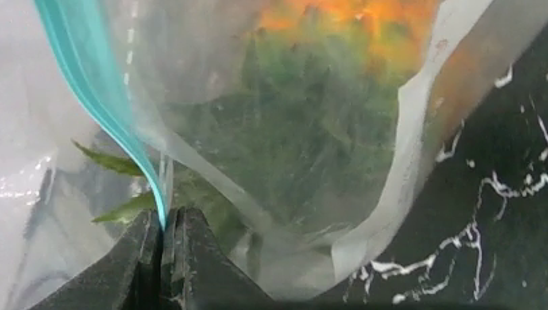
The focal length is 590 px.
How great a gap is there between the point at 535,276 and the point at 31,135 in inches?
20.96

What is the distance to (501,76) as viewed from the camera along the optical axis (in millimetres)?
346

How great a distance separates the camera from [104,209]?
599 mm

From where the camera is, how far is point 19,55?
59.5 cm

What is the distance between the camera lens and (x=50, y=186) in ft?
2.268

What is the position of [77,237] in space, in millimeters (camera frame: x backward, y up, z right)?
(-627, -92, -219)

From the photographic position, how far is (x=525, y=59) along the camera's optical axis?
339mm

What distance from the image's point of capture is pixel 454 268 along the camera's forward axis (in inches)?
13.51

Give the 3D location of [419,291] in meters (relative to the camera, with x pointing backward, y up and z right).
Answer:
(-0.354, -0.080, 0.082)

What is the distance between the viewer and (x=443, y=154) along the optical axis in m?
0.360

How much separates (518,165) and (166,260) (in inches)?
10.66

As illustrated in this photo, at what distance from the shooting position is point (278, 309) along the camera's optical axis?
35 mm

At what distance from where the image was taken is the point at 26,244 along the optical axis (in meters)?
0.703

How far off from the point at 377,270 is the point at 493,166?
9.3 centimetres

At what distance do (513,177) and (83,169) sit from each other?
18.44 inches

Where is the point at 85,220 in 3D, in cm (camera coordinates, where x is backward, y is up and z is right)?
(-62.3, -7.2, -20.8)

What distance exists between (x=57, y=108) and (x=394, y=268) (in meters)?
0.443
